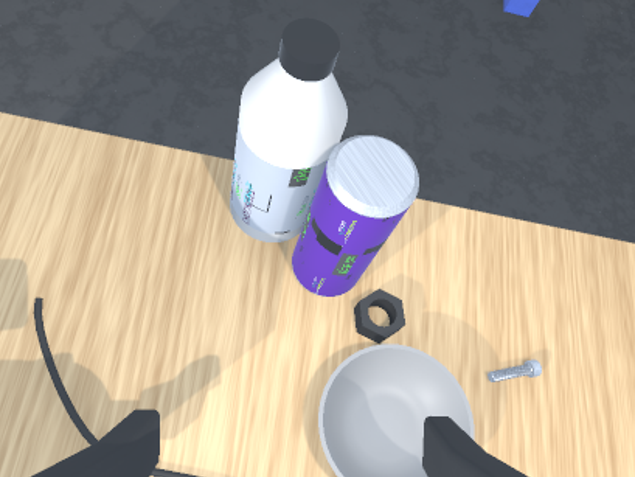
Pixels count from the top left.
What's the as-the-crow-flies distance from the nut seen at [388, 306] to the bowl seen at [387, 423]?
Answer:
8.3 cm
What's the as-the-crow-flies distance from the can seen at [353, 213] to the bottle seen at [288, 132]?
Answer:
5.9 cm
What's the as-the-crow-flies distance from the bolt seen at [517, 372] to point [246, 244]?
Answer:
22.1 cm
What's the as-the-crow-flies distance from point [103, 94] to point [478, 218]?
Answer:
103.9 cm
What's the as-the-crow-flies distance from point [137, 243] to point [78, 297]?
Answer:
5.6 cm
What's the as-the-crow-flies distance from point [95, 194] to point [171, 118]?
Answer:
89.7 cm
